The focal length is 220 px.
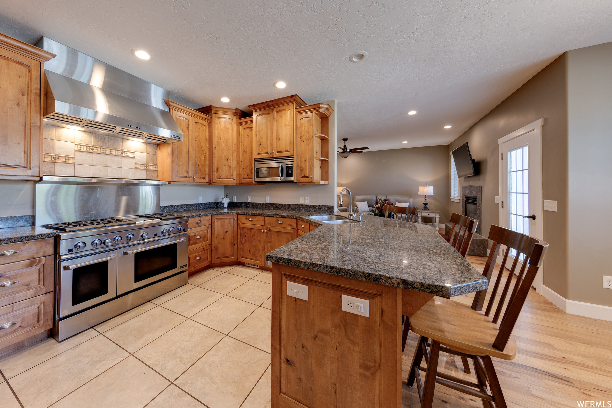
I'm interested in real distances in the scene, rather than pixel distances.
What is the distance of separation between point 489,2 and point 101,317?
165 inches

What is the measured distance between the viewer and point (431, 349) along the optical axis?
1033 mm

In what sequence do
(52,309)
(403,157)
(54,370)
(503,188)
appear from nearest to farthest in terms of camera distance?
1. (54,370)
2. (52,309)
3. (503,188)
4. (403,157)

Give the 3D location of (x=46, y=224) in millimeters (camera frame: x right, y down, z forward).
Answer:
(-2566, 201, 2139)

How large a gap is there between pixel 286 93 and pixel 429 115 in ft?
9.32

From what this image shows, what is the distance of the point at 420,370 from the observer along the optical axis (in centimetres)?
145

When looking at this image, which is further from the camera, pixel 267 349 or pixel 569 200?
pixel 569 200

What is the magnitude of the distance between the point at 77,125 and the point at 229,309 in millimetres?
2461

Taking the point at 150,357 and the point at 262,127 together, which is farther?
the point at 262,127

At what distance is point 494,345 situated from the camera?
889 mm

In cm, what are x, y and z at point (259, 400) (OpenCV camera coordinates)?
(-28, 118, 130)

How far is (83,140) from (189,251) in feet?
5.58

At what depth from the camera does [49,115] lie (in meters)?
1.96

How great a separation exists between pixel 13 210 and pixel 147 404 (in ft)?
7.31

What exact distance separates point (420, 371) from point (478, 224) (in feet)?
13.5

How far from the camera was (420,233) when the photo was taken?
169 cm

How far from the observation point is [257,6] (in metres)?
1.67

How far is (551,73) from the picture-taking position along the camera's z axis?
7.89 feet

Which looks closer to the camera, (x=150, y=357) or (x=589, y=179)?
(x=150, y=357)

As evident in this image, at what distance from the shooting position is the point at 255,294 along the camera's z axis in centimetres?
258

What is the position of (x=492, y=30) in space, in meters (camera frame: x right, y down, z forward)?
(1.64, -1.53, 1.90)

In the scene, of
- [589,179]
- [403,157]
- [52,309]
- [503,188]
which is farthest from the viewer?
[403,157]

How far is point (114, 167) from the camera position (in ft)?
8.71
